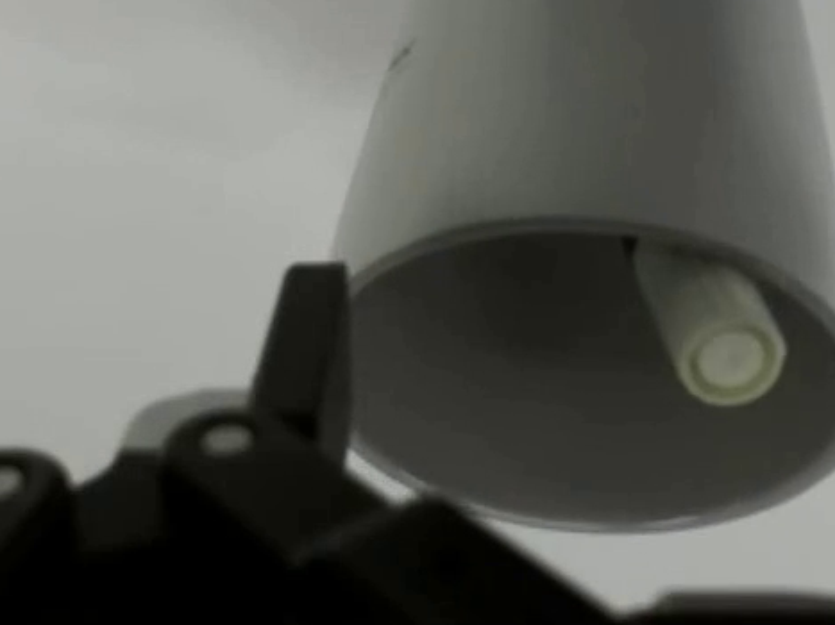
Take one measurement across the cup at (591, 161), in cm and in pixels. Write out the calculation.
Actual span ≈ 7.4 cm
Endpoints: (349, 189), (827, 135)
Span in the image = sqrt((827 - 349)^2 + (189 - 135)^2) = 481 px
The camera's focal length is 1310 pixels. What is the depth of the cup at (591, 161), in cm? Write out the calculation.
Distance = focal length * actual span / span in the image = 1310 * 7.4 / 481 = 20.2 cm
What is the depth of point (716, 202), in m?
0.175
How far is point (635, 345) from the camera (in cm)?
22.7
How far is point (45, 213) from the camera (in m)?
0.383
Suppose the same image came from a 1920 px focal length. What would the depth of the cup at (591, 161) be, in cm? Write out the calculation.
Distance = focal length * actual span / span in the image = 1920 * 7.4 / 481 = 29.5 cm
